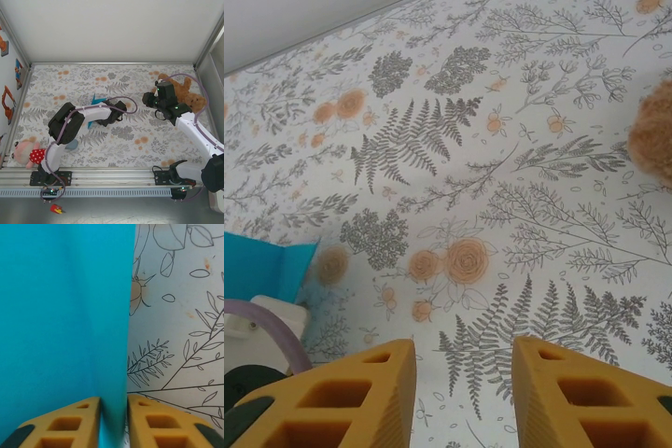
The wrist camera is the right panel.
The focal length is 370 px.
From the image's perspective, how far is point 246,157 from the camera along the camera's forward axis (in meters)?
0.50

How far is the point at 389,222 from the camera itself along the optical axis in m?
0.36

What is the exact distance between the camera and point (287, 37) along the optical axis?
0.58 m

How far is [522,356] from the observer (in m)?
0.08

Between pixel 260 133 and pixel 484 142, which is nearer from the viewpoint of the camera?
pixel 484 142

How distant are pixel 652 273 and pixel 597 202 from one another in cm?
6.5

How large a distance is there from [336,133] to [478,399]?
0.33 m

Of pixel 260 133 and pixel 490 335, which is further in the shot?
pixel 260 133

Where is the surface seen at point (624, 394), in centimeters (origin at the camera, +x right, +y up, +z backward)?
(3.2, -3.0, -6.4)

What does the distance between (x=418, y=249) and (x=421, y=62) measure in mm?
216

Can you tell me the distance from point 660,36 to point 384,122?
0.27 m

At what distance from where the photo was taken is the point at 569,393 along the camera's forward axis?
7.2 centimetres

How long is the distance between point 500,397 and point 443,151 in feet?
0.73

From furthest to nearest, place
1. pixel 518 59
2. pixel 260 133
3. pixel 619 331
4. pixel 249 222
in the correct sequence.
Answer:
pixel 260 133 > pixel 249 222 > pixel 518 59 > pixel 619 331

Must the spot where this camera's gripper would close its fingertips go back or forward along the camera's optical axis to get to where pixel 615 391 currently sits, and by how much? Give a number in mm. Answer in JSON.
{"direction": "back", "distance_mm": 26}

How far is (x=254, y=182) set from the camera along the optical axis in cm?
47.6

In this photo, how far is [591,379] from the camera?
0.07 metres

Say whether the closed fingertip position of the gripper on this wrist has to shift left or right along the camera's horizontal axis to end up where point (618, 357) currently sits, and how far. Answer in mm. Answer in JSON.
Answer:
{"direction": "right", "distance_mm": 110}

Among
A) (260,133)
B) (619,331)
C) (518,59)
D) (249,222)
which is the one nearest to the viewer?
(619,331)

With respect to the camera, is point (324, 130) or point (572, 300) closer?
point (572, 300)

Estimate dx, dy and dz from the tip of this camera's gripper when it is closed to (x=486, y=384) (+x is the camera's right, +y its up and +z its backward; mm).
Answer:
(25, -86, -181)

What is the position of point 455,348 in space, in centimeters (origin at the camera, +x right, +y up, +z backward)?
(0.6, -9.9, -29.3)

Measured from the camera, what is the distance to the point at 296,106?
1.595ft

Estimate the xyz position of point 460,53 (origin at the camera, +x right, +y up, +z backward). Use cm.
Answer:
(1.4, 18.1, -38.8)

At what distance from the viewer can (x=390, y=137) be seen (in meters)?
0.40

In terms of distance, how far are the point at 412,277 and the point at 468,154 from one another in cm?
12.4

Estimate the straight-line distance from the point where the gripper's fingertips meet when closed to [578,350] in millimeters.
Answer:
190
